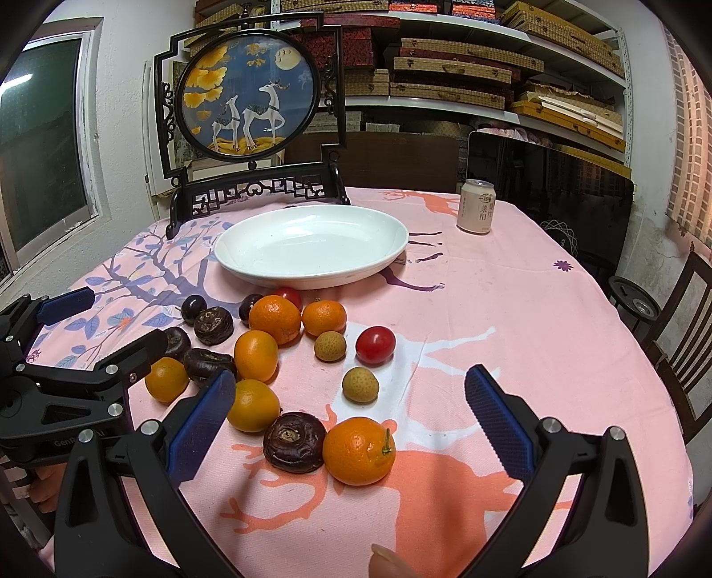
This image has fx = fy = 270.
How far from the camera would you say the surface at (501, 304) is (centimetres)? A rough figure will do.
Answer: 27
Is it the surface at (338, 222) or the surface at (200, 341) that's farther from the camera?
Answer: surface at (338, 222)
From the camera's point of view, is the surface at (434, 141) more than 210 centimeters away?
Answer: nope
what is distance of the surface at (235, 190) to the camera
I need it in centimetres. A rough figure will do.
Answer: 53
How much distance separates the camera from the surface at (377, 135) (centimetres)? A rough figure will do.
Answer: 108
Report the depth value at the surface at (220, 343). I need it in centimetres. A rough figure will do.
Answer: 23
